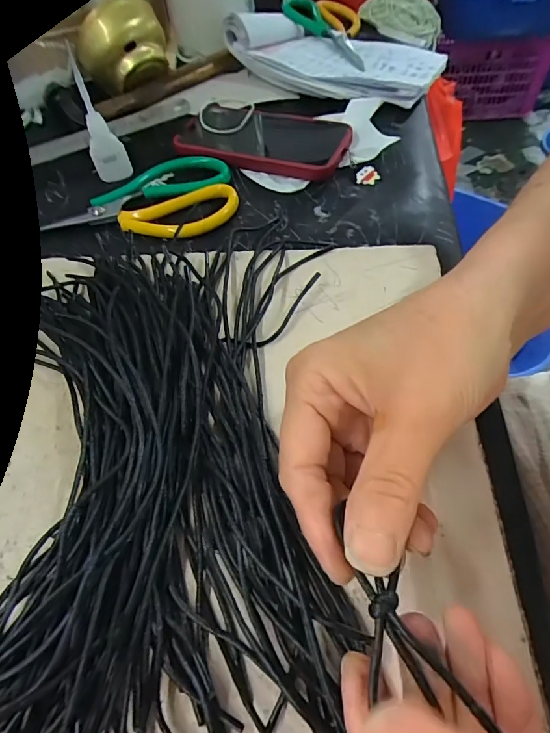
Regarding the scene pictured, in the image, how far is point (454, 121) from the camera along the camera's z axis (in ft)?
2.193

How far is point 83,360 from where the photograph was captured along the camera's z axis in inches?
10.03

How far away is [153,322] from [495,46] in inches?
84.10

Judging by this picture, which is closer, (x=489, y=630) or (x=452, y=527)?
(x=489, y=630)

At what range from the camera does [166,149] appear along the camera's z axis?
0.477 meters

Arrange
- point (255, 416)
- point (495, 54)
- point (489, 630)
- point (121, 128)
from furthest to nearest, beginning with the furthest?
point (495, 54) → point (121, 128) → point (255, 416) → point (489, 630)

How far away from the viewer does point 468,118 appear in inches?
76.70

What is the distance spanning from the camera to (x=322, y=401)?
0.166 m

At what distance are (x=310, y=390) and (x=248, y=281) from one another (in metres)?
0.153

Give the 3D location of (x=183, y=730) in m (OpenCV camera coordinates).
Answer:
(-0.036, 0.143, 0.176)

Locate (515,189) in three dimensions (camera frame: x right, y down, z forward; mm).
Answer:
(890, -656, 1657)

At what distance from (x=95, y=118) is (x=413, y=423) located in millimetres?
400

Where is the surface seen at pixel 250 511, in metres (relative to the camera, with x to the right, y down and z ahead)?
(-0.012, 0.069, 0.213)

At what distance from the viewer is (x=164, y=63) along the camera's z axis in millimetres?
485

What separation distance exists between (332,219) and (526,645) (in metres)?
0.306

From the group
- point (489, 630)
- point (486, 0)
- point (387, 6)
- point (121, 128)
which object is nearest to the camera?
point (489, 630)

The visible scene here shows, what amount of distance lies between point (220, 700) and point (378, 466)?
0.121 m

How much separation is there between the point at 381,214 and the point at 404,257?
7.6 cm

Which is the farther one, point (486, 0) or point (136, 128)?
point (486, 0)

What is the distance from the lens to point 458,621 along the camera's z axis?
140 millimetres

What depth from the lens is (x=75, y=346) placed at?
0.850ft

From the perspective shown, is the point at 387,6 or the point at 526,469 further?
the point at 387,6

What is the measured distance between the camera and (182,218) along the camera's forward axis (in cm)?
40.5
